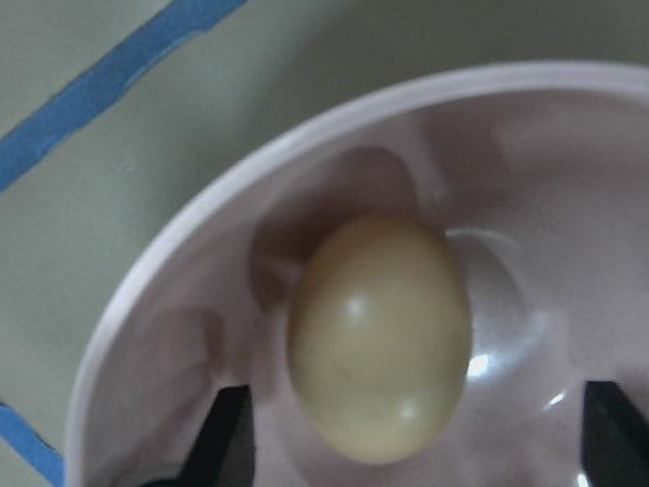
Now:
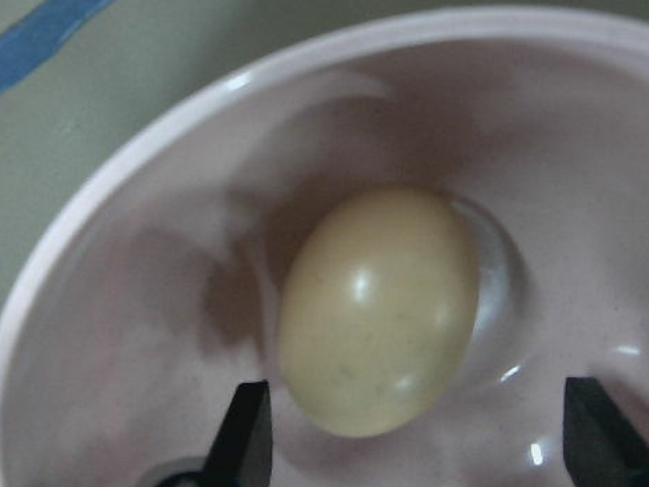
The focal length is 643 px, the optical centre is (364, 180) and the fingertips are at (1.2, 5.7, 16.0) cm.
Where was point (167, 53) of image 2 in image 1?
[223, 96]
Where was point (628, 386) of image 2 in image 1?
out of view
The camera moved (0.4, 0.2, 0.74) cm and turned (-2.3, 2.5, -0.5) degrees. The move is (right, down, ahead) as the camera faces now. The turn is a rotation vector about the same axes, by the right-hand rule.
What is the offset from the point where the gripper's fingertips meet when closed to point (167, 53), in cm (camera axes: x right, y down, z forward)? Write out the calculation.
In image 1: (223, 96)
Lens distortion: small
Without the rotation = (223, 96) rotated by (2.3, -2.5, 0.5) degrees = (193, 67)
Disparity in x = 193 - 167 = 26 px
Pixels from centre = 193 - 364 = -171 px
Depth = (focal length * move right - pixels from centre * move ahead) / disparity = (643 * 0.4 - (-171) * 0.74) / 26 = (257.2 - (-126.54)) / 26 = 383.74 / 26 = 14.8 cm
Right of the camera = (x - centre x) * depth / focal length = (167 - 364) * 14.8 / 643 = -4.5 cm
Down from the camera = (y - centre y) * depth / focal length = (53 - 180) * 14.8 / 643 = -2.9 cm
Offset = (right, down, depth) - fingertips = (-4.5, -2.9, 14.8) - (1.2, 5.7, 16.0) = (-5.7, -8.6, -1.2) cm
Would closing now pinch that exact spot? no
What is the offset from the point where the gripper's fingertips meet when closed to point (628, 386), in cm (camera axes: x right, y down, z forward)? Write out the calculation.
In image 1: out of view, so can't triangulate
Depth: about 16.1 cm
Right of the camera = (x - centre x) * depth / focal length = (628 - 364) * 16.1 / 643 = 6.6 cm
Down from the camera = (y - centre y) * depth / focal length = (386 - 180) * 16.1 / 643 = 5.2 cm
Offset = (right, down, depth) - fingertips = (6.6, 5.2, 16.1) - (1.2, 5.7, 16.0) = (5.4, -0.5, 0.1) cm
Would closing now pinch that exact spot? no
